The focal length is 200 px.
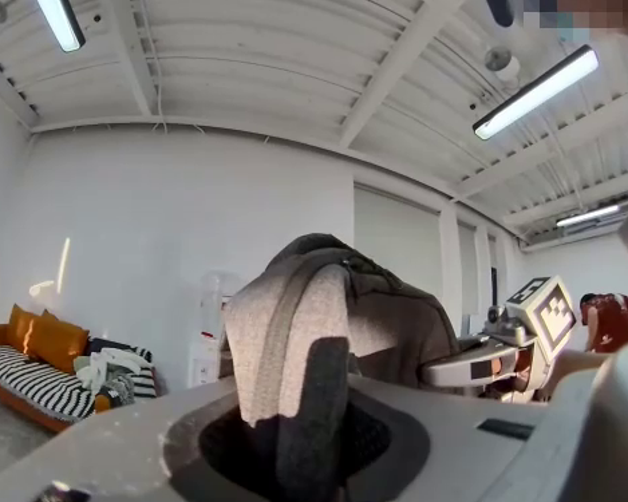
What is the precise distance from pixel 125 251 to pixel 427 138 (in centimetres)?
306.7

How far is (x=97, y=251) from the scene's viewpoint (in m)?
1.095

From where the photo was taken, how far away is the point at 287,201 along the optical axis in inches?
73.13

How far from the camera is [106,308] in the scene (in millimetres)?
1029

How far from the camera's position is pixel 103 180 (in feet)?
4.052

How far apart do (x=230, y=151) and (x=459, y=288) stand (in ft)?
10.639

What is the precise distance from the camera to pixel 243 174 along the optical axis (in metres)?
1.765

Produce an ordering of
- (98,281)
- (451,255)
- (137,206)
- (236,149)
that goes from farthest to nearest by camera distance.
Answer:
(451,255) → (236,149) → (137,206) → (98,281)

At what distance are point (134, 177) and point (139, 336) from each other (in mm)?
1416

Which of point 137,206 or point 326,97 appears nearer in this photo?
point 137,206

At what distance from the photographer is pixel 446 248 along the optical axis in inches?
107.91

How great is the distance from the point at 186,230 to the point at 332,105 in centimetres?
171.0

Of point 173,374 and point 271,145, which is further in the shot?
point 271,145

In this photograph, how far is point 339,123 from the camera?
190.1cm

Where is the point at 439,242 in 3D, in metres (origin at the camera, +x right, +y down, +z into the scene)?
(1.791, -0.137, 2.745)

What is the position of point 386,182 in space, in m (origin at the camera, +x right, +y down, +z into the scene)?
(0.884, -0.828, 2.418)

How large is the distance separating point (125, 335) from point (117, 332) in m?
0.075

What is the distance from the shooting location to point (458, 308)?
249.1 cm

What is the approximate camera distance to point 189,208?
1.500 m

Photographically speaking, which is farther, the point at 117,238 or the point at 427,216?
the point at 427,216

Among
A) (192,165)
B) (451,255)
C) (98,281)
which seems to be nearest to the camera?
(98,281)

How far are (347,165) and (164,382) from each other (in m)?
2.748

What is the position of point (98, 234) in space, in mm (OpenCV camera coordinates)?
(-1774, -188, 1126)
